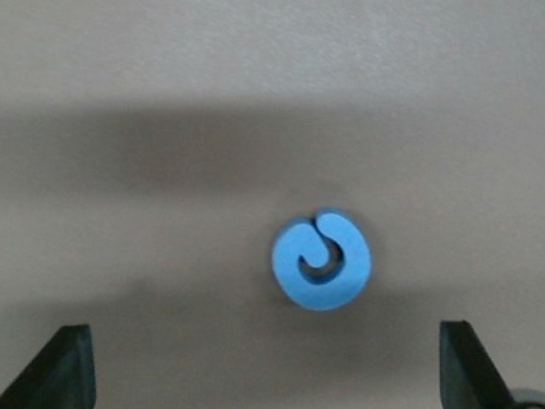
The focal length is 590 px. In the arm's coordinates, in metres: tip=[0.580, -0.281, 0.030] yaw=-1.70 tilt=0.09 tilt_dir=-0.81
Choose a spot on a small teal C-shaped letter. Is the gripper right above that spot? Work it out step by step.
Small teal C-shaped letter: pixel (321, 253)
Spot straight below the gripper: (267, 291)
Error right in the image ≈ 0.017 m
Error up in the image ≈ 0.014 m
Image right, in the arm's axes = (cos(yaw), sin(yaw)) = (cos(-1.70), sin(-1.70)) = (-0.129, -0.992)
Image up, in the arm's axes = (-sin(yaw), cos(yaw)) = (0.992, -0.129)
Move = error right * image right + error up * image up = 0.017 * (-0.129, -0.992) + 0.014 * (0.992, -0.129) = (0.012, -0.019) m
Target = tip + move = (0.580, -0.281) + (0.012, -0.019) = (0.592, -0.300) m
Length of the move = sqrt(0.012^2 + (-0.019)^2) = 0.022 m
Lined up (within 0.02 m)? 0.022 >= 0.02, so no
